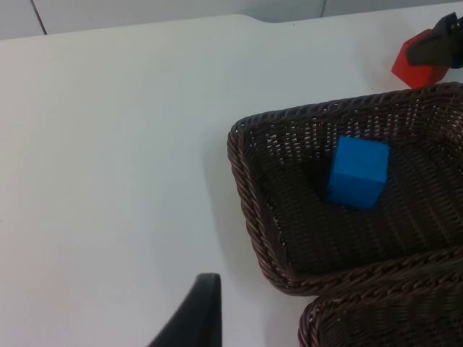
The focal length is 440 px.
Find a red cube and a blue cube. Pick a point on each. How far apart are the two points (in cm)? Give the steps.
Red cube: at (420, 76), depth ≈ 55.3 cm
Blue cube: at (359, 169), depth ≈ 42.5 cm
Offset across the image ≈ 16.2 cm
Depth offset = 55.3 − 42.5 = 12.8 cm
Straight-line distance = √(offset across the image² + depth offset²) = √(16.2² + 12.8²) = 20.6 cm
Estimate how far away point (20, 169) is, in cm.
49.4
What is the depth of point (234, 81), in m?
0.574
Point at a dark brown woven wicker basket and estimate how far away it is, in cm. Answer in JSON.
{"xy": [317, 247], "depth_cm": 44.0}
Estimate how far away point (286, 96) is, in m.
0.562
